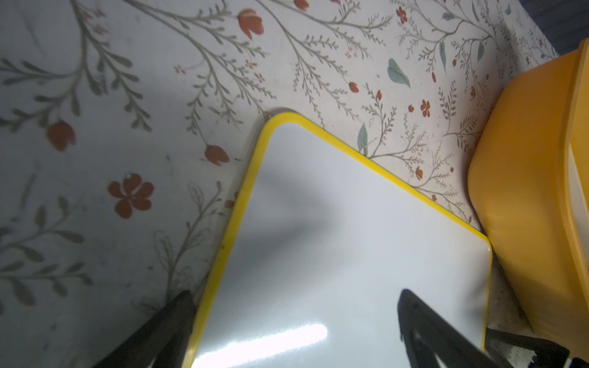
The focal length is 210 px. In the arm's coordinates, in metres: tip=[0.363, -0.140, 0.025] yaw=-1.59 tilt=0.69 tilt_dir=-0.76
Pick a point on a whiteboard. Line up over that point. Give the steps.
Whiteboard: pixel (334, 238)
Spot straight below the gripper: (273, 279)
Gap right in the picture ≈ 0.043 m
Gap up in the picture ≈ 0.017 m
Picture right, in the arm's axes = (cos(yaw), sin(yaw)) = (cos(-1.59), sin(-1.59)) = (-0.019, -1.000)
Picture up, in the arm's axes = (-sin(yaw), cos(yaw)) = (1.000, -0.019)
Move = gap right * picture right + gap up * picture up = 0.043 * (-0.019, -1.000) + 0.017 * (1.000, -0.019) = (0.016, -0.043) m
New position = tip + move = (0.363, -0.140) + (0.016, -0.043) = (0.379, -0.183) m
Distance to move = sqrt(0.016^2 + (-0.043)^2) = 0.046 m
Lined up to begin with (within 0.02 m)? 0.046 >= 0.02, so no
